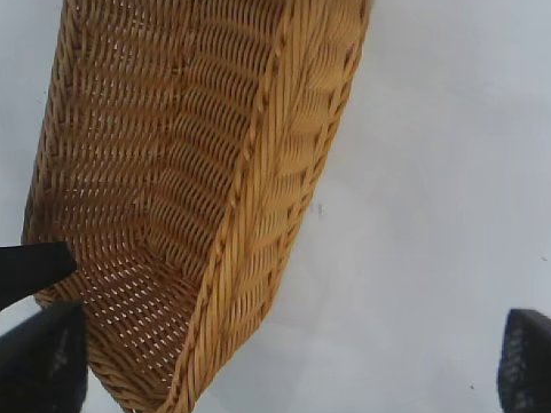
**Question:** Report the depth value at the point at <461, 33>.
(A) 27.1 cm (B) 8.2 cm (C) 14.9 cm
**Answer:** (A)

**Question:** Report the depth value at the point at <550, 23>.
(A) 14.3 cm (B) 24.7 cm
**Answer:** (B)

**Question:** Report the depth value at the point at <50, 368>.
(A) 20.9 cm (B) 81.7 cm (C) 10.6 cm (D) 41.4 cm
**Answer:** (C)

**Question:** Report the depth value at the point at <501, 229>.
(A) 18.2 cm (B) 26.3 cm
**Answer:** (B)

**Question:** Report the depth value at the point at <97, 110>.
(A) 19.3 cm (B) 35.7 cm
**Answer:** (B)

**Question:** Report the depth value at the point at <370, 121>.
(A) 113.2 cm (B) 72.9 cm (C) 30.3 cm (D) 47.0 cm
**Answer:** (C)

